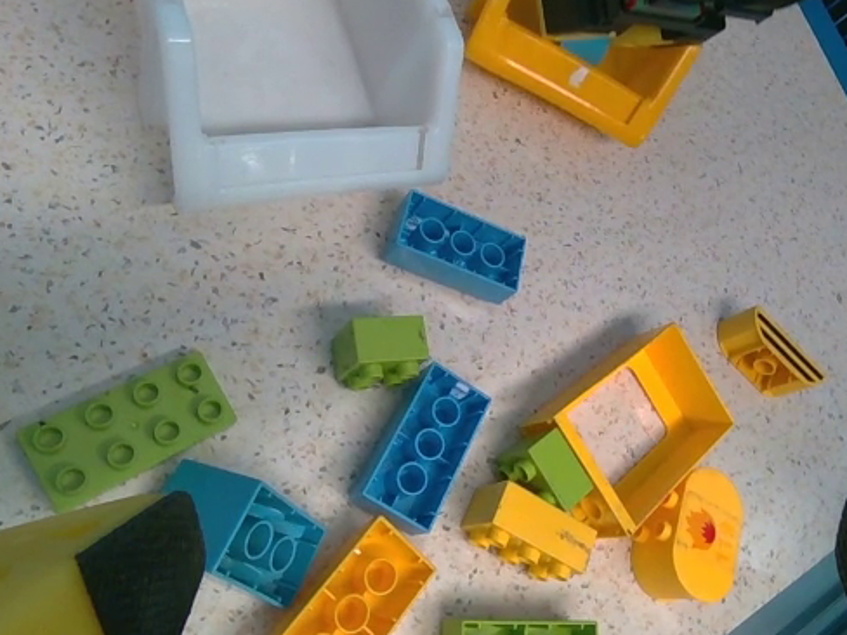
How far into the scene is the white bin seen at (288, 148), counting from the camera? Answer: Depth: 272 millimeters.
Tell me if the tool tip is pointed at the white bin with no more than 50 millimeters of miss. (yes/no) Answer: no
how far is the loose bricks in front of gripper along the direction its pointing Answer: Something like 155 millimeters.
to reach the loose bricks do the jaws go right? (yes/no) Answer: no
